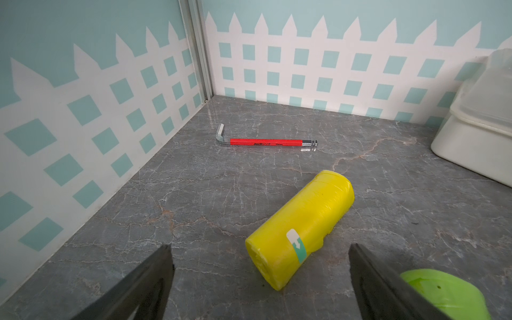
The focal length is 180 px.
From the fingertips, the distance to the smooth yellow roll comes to 7.6 centimeters.
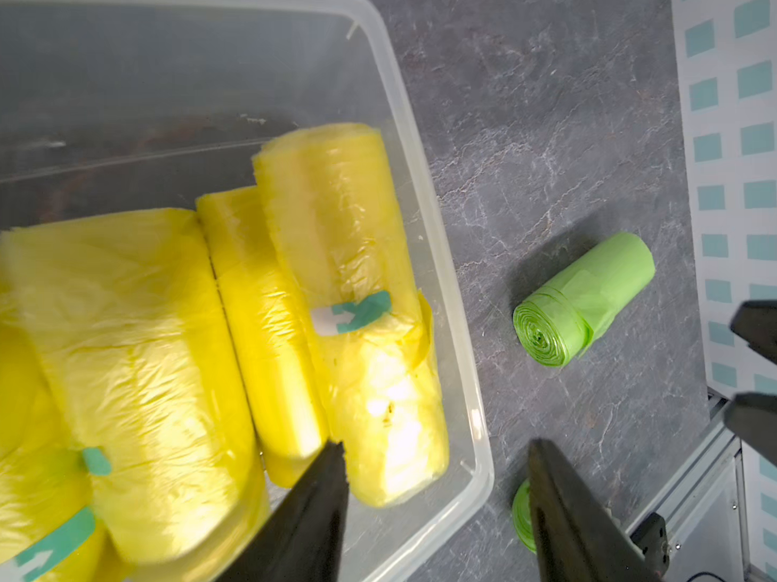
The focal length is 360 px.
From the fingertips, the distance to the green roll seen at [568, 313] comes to 18.4 centimeters.
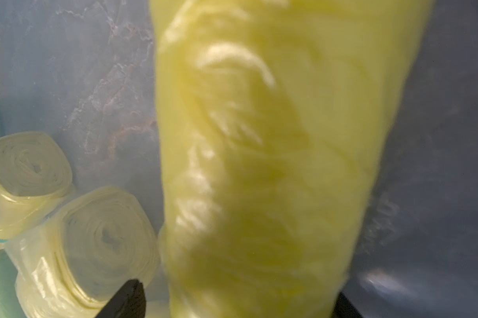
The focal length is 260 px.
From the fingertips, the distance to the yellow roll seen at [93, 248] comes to 7.6 centimeters.
